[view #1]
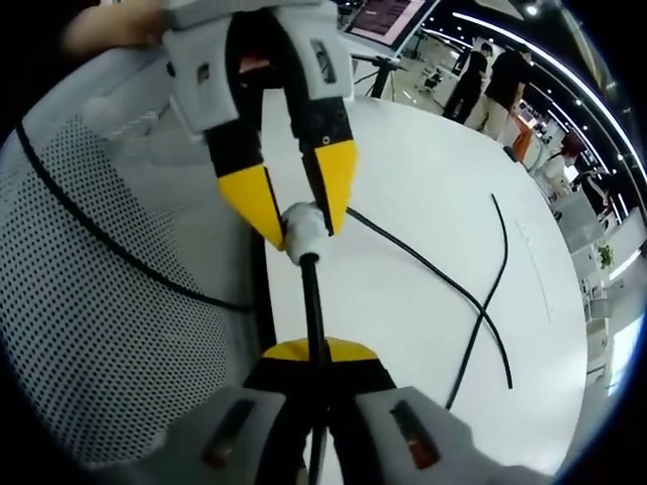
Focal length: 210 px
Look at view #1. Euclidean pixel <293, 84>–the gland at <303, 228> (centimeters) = 7
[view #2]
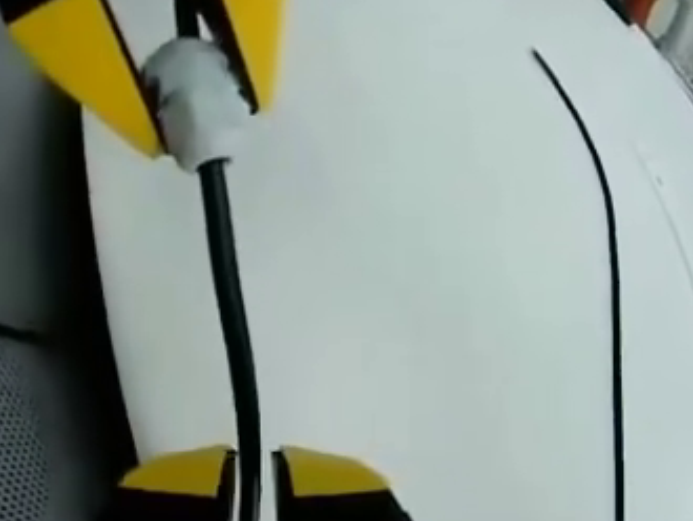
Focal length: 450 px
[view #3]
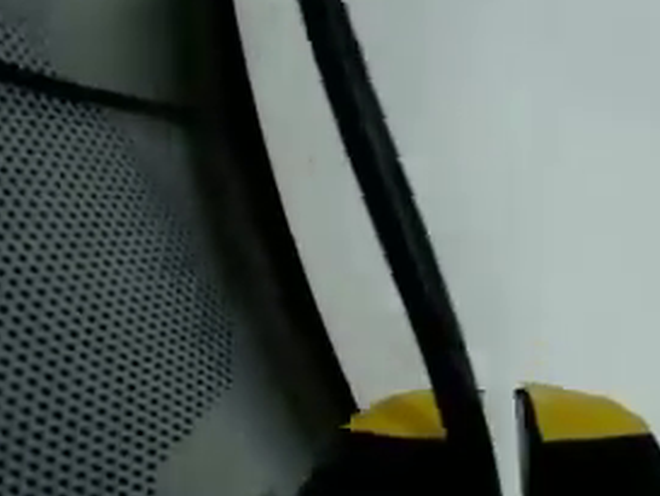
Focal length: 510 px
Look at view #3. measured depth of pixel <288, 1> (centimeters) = 18
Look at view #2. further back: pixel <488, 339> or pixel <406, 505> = pixel <488, 339>
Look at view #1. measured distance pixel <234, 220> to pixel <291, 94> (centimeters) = 18
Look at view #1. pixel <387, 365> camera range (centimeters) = 18
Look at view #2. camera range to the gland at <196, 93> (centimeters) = 9
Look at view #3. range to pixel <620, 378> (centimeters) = 17
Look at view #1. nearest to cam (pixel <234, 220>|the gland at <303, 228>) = gland at <303, 228>
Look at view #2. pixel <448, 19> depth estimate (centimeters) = 38
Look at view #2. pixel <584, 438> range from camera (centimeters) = 25
